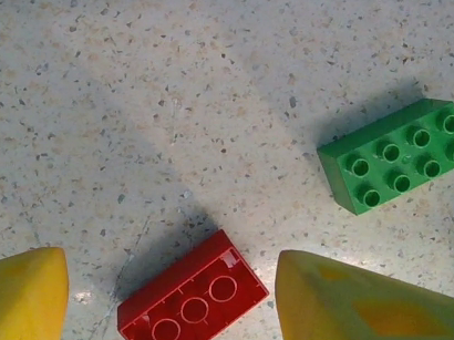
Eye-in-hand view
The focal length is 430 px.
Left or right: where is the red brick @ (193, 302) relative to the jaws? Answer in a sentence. To reach the red brick @ (193, 302), the hand has to go right.
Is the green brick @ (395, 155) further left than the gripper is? no
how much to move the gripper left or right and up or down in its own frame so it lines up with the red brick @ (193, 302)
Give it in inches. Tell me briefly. It's 0.4 inches right and 3.6 inches down.
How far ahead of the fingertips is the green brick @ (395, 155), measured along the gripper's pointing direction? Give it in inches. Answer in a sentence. In the pointing direction, the distance still to close between the jaws and the green brick @ (395, 155) is 4.0 inches.
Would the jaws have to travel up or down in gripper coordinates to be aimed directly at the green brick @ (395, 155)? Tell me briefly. It's down in the gripper's frame.
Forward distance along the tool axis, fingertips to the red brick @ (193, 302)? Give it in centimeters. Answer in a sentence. The approach depth from the fingertips to the red brick @ (193, 302) is about 6.8 centimeters.
